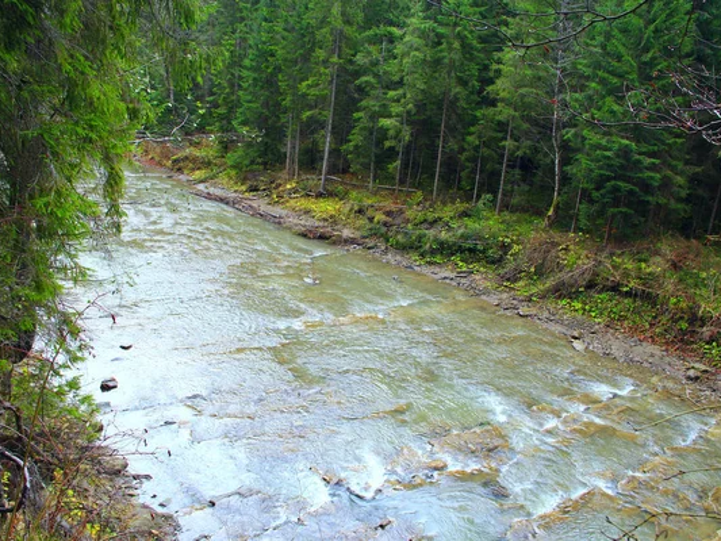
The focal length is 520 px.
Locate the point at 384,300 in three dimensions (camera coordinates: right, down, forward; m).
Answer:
(0.73, 0.92, 15.73)

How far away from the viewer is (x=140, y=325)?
11930 millimetres

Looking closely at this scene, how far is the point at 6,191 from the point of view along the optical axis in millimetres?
4429

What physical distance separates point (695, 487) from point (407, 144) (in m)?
22.2

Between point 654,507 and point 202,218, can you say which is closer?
point 654,507

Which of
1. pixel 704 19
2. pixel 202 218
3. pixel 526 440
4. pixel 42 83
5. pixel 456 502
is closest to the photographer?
pixel 42 83

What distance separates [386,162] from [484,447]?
23.3 m

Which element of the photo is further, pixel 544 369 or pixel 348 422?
pixel 544 369

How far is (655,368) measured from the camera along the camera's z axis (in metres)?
12.8

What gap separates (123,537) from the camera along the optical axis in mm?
5117

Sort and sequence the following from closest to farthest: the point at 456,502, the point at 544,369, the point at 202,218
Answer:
the point at 456,502
the point at 544,369
the point at 202,218

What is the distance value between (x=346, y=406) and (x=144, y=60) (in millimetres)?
6516

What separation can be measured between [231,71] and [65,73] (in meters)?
33.7

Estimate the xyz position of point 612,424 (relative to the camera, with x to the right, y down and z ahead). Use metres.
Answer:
(4.72, 2.88, 9.82)

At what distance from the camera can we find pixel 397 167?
27459 mm

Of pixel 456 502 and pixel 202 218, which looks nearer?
pixel 456 502

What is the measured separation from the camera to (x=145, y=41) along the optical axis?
5838 mm

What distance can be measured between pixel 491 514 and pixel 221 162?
3219 cm

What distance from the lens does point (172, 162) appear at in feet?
120

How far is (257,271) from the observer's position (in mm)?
17132

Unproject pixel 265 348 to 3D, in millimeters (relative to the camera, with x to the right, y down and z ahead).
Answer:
(-2115, 1737, 11551)

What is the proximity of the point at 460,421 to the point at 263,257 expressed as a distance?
441 inches

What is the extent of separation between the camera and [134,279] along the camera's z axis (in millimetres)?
14627
